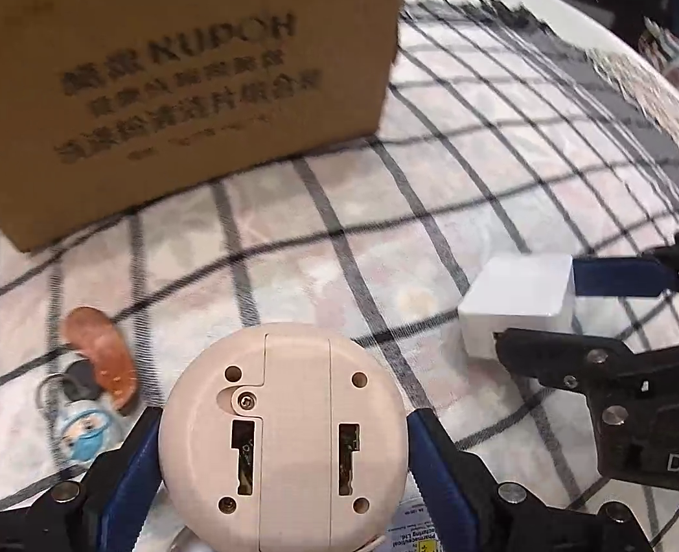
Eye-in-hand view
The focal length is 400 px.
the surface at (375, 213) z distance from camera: 21.3 cm
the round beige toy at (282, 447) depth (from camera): 8.9 cm
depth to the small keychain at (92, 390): 13.8 cm
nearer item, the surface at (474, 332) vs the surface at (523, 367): the surface at (523, 367)
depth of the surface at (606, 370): 9.4 cm
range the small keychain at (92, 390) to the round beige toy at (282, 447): 10.2 cm
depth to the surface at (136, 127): 15.9 cm
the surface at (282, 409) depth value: 9.4 cm
